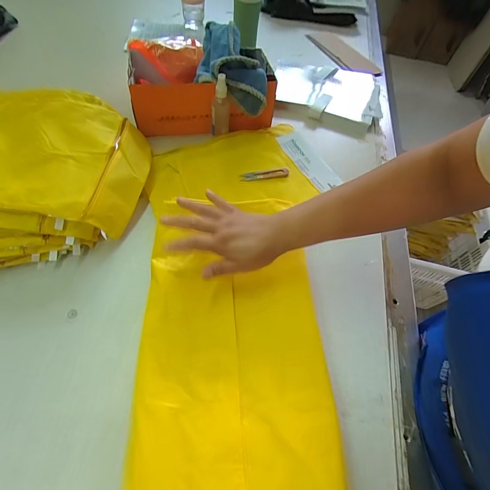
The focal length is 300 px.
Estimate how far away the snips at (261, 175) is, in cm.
61.3
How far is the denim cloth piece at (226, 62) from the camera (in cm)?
62.4
